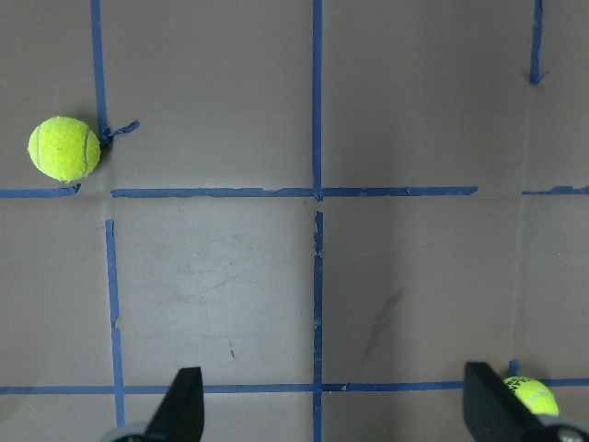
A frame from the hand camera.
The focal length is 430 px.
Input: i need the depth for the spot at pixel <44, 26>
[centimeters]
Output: 45.8cm
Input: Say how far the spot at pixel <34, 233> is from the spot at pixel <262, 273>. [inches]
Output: 10.5in
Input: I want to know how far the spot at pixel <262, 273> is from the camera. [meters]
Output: 0.500m
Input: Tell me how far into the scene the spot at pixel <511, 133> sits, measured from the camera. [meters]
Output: 0.485m
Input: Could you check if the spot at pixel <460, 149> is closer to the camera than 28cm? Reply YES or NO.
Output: NO
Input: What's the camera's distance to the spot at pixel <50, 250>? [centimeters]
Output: 49.1cm
